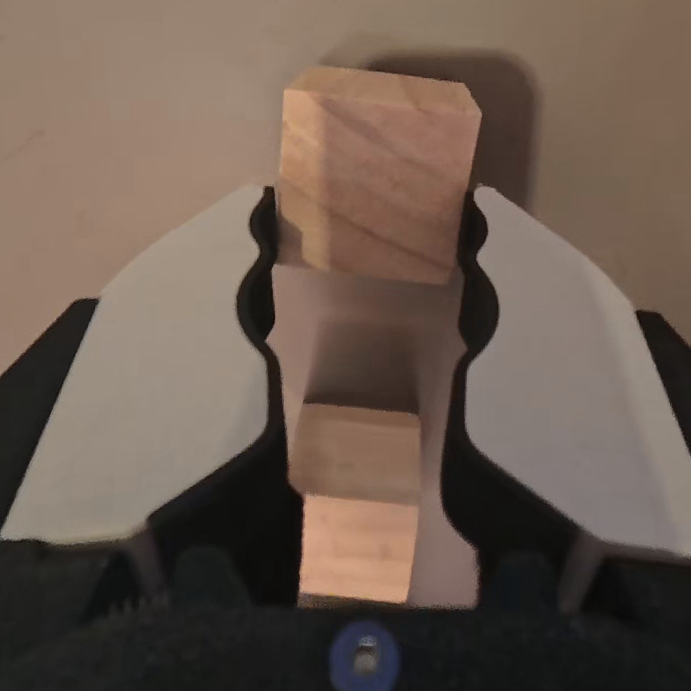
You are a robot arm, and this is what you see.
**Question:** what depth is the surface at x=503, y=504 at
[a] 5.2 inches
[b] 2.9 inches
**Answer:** b

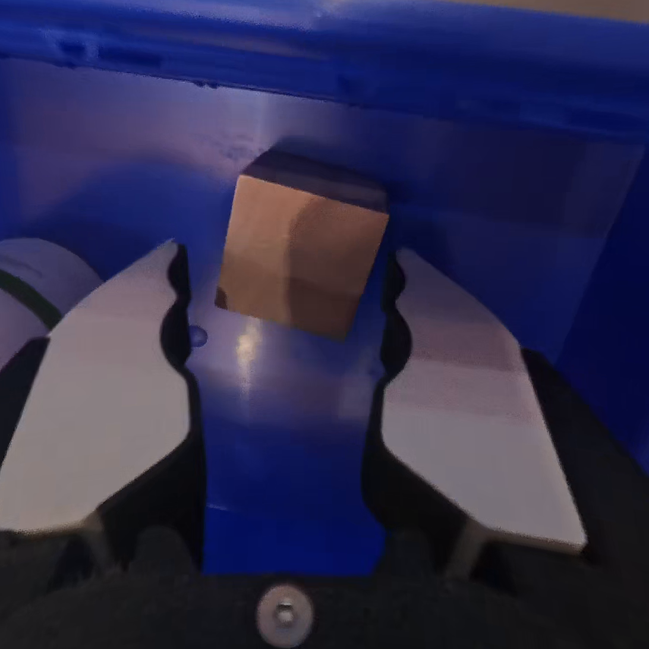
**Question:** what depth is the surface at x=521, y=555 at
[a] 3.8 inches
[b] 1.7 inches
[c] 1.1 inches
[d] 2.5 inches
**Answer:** d

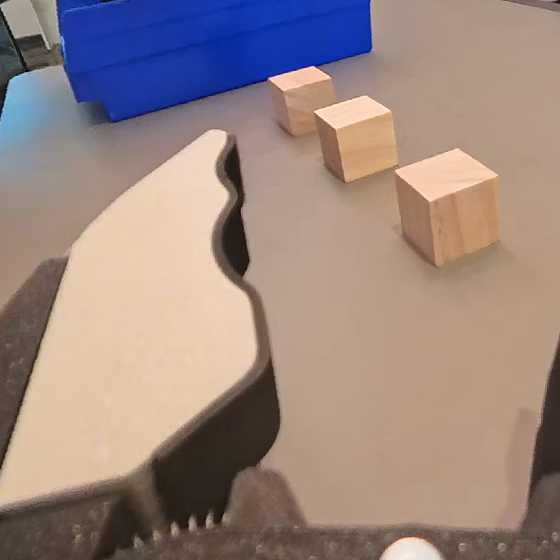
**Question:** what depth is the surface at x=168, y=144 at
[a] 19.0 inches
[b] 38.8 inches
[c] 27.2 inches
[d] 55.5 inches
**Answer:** a

